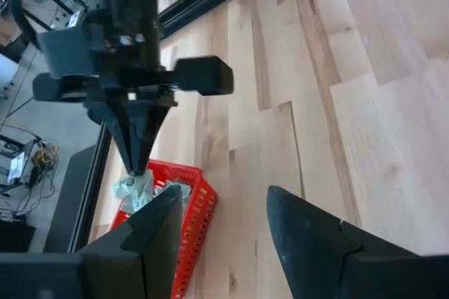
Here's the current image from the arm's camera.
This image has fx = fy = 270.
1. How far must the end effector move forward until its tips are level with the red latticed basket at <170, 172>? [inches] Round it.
Roughly 8 inches ahead of the tips.
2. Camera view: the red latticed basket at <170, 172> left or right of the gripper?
Easy: left.
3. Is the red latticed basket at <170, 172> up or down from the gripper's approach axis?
Go down.
